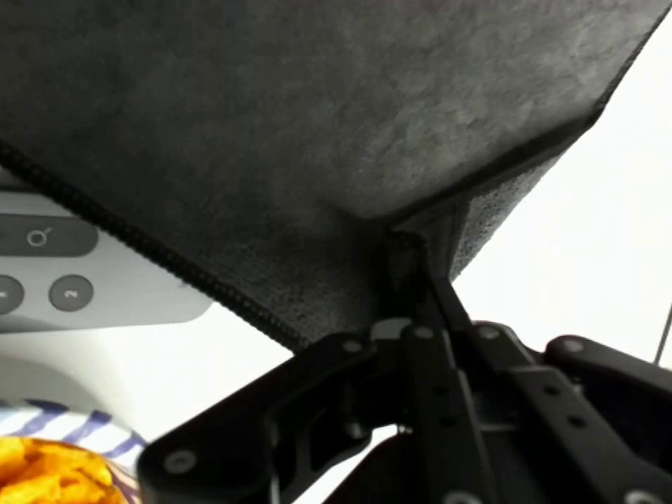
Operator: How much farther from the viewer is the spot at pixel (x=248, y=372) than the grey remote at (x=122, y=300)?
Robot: 1.6 inches
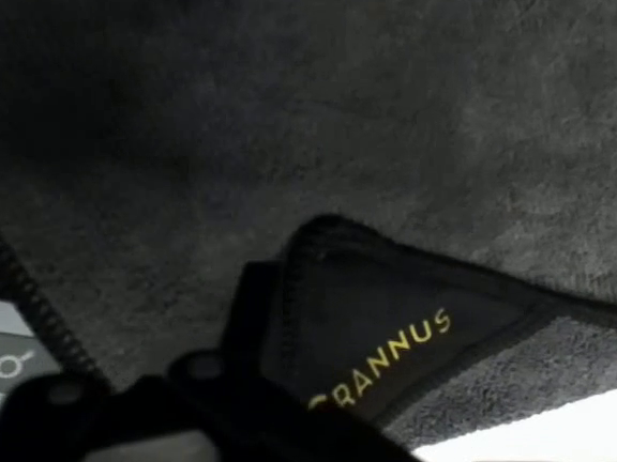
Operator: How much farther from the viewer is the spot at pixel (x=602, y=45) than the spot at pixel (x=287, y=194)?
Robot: 1.1 inches
